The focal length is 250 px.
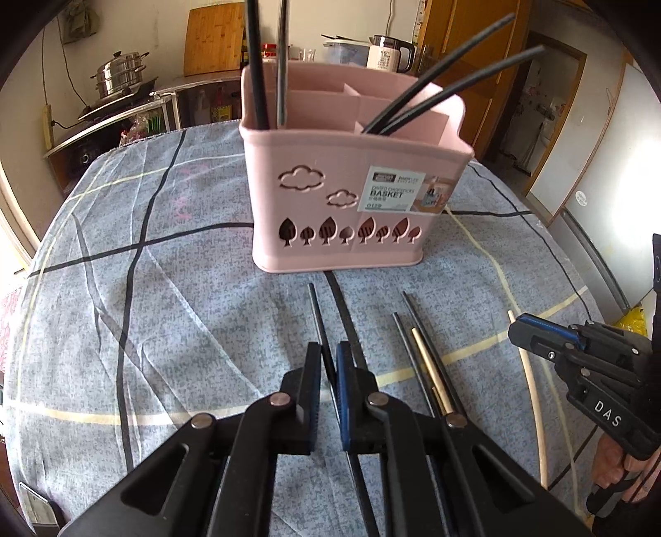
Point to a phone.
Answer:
[37, 508]

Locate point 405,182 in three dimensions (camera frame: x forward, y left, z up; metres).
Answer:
(0.145, -0.050, 0.064)

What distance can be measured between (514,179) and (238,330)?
3.49m

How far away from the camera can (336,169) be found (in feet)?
0.44

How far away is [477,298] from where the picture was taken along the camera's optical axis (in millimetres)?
198

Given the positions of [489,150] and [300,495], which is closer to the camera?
[300,495]

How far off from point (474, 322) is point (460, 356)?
0.120 ft

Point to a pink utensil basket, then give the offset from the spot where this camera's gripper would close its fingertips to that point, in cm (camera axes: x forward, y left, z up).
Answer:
(331, 165), offset (0.0, -0.3, 10.0)

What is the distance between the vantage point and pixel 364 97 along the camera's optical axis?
135mm

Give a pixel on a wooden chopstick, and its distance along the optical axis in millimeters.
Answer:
[426,351], 162 millimeters

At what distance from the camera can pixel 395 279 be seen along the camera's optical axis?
0.20 meters

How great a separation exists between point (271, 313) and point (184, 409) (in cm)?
8.7

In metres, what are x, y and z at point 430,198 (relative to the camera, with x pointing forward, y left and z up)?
(0.160, -0.072, 0.060)

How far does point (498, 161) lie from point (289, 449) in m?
3.70

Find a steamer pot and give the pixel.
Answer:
(116, 79)

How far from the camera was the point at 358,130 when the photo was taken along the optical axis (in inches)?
5.81

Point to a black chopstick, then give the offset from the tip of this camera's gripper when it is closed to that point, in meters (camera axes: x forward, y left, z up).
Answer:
(316, 310), offset (0.044, 0.007, 0.017)

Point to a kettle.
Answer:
(386, 52)

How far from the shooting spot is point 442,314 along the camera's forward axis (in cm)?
18.5

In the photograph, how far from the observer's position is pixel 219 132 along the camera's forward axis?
0.34 metres

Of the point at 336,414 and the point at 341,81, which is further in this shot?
the point at 341,81

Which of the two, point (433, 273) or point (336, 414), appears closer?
point (336, 414)

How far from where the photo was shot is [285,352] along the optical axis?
0.506 ft
